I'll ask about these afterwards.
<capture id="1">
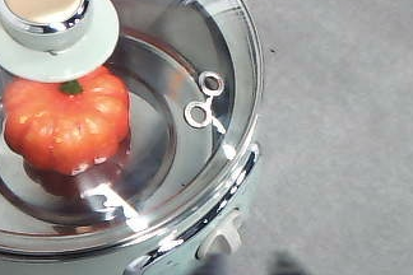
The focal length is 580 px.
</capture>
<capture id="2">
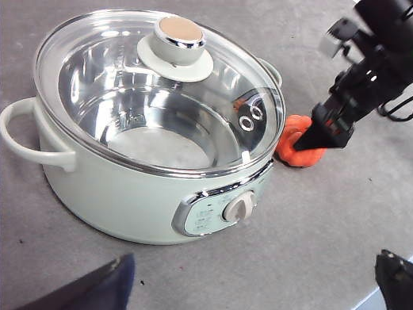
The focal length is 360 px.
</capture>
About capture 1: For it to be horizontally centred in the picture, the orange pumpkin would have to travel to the right.
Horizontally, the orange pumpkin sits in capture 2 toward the right.
